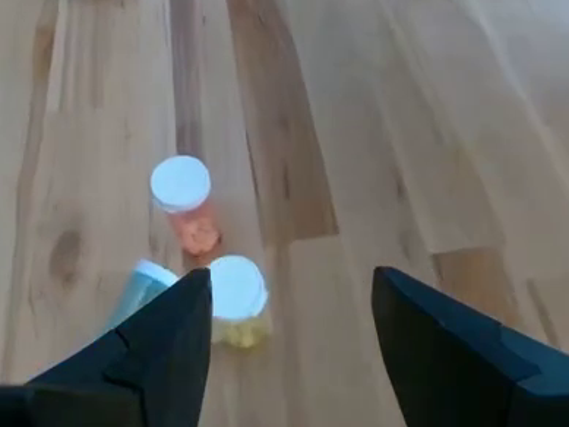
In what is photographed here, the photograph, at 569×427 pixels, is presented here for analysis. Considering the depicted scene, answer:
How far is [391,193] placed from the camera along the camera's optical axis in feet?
0.901

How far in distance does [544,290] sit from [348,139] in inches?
5.24

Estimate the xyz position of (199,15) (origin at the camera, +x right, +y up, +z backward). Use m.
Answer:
(-0.064, 0.149, -0.349)

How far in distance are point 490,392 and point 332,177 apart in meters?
0.220

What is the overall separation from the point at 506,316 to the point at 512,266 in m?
0.028

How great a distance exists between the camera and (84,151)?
11.35 inches

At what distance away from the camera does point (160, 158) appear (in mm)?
286

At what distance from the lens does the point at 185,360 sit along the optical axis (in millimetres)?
77

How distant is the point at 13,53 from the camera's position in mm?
331

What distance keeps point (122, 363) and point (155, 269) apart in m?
0.172

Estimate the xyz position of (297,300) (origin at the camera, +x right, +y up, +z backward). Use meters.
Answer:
(0.006, -0.044, -0.244)

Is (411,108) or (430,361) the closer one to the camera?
(430,361)

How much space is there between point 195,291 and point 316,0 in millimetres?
321

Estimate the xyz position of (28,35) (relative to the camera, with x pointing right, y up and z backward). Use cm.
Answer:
(-19.2, 13.4, -34.0)

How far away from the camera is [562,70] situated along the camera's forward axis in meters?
0.320

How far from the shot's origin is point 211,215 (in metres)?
0.247

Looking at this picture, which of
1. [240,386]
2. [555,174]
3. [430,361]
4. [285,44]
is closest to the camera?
[430,361]

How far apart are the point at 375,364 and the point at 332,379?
2.2 centimetres

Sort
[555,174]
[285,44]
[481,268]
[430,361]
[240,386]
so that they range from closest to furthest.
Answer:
[430,361]
[240,386]
[481,268]
[555,174]
[285,44]

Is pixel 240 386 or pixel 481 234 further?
pixel 481 234

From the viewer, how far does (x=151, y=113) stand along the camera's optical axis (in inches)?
11.97

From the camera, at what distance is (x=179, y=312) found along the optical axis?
8.0 centimetres
